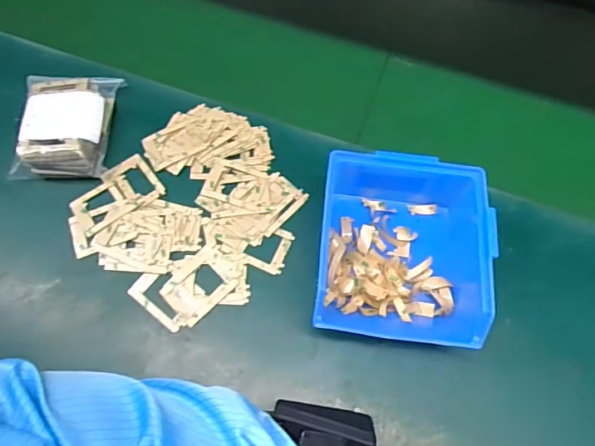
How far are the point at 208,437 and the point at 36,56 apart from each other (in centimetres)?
38.6

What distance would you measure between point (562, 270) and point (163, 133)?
370 millimetres

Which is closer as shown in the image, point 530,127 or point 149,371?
point 149,371

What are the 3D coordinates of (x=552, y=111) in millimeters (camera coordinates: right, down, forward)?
(244, -107, 460)

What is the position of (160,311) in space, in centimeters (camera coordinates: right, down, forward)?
(-10.8, 7.0, 37.5)

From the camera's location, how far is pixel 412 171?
0.379 meters

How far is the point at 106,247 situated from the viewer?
1.289 feet

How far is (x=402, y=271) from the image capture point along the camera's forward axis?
38.9 cm

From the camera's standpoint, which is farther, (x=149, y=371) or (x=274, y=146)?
(x=274, y=146)

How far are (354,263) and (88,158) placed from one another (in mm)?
244

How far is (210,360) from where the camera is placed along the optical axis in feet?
1.203

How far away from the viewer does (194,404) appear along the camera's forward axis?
0.300 metres

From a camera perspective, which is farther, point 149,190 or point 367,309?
point 149,190

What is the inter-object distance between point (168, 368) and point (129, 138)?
0.219 meters

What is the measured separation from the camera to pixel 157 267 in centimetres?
38.9

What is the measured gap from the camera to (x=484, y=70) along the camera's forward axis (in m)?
0.665

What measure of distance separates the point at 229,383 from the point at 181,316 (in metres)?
0.064

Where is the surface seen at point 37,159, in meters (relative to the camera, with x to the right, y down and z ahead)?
(-0.221, -0.054, 0.392)

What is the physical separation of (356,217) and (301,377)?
139 mm

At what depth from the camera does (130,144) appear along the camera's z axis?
44.8 cm

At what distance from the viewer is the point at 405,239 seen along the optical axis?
0.405 m
